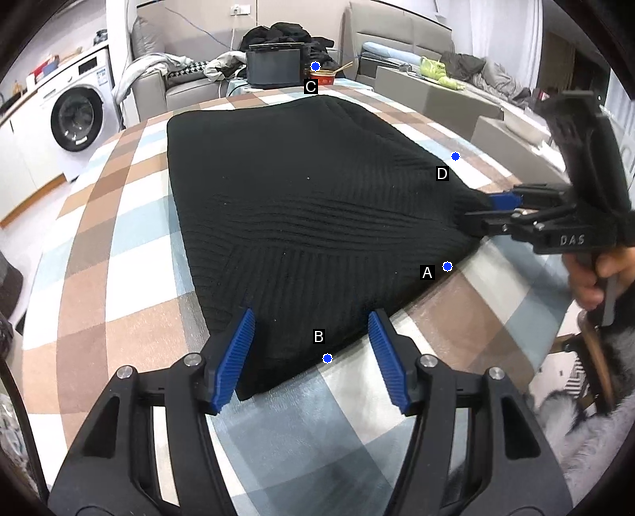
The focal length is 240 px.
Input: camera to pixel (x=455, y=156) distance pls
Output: Approximately 31.5 cm
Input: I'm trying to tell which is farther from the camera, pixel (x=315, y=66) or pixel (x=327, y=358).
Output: Pixel (x=315, y=66)
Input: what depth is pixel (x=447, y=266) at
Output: Approximately 15.8 cm
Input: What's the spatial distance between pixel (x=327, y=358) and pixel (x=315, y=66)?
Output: Approximately 142.7 cm
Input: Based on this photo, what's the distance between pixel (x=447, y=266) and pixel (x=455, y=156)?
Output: Approximately 26.0 cm
